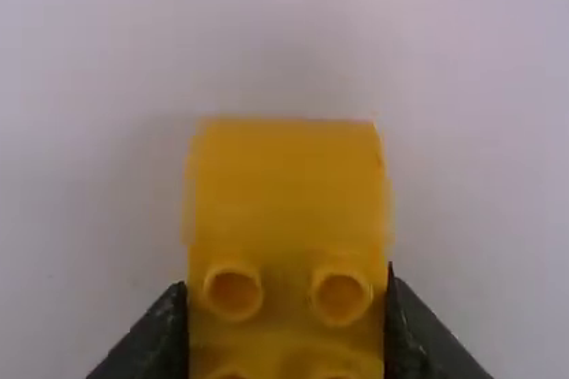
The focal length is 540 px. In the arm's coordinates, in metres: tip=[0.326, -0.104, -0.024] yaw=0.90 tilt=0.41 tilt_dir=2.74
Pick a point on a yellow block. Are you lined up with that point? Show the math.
Yellow block: pixel (289, 319)
Going straight down, the gripper lands at: (275, 312)
Gap right in the picture ≈ 0.003 m
Gap up in the picture ≈ 0.005 m
Picture right, in the arm's axes = (cos(yaw), sin(yaw)) = (cos(0.90), sin(0.90)) = (0.622, 0.783)
Picture up, in the arm's axes = (-sin(yaw), cos(yaw)) = (-0.783, 0.622)
Move = gap right × picture right + gap up × picture up = 0.003 × (0.622, 0.783) + 0.005 × (-0.783, 0.622) = (-0.002, 0.005) m
Goal = tip + move = (0.326, -0.104) + (-0.002, 0.005) = (0.324, -0.099) m
Distance to move = √((-0.002)² + 0.005²) = 0.005 m
Lined up (within 0.02 m)? 0.005 < 0.02, so yes
